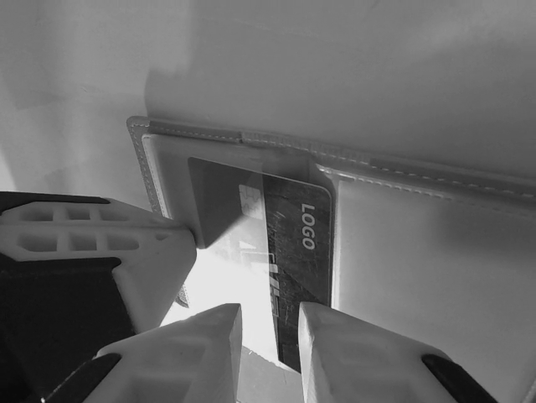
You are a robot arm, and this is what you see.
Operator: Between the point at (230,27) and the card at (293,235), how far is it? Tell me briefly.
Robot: It's about 6.5 cm.
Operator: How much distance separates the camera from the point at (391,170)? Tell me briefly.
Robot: I'd say 8.2 cm.
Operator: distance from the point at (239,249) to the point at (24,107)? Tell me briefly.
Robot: About 18.0 cm, straight-line.
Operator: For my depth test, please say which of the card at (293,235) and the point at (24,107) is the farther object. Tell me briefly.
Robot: The point at (24,107) is the more distant one.
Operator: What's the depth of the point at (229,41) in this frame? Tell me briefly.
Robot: Somewhere near 9.5 cm.
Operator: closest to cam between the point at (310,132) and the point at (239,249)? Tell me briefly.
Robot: Should be the point at (310,132).
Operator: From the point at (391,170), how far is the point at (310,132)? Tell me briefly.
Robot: Estimated: 2.4 cm.
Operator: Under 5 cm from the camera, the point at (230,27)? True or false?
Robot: false
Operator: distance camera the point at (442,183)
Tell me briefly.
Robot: Close to 7.6 cm.
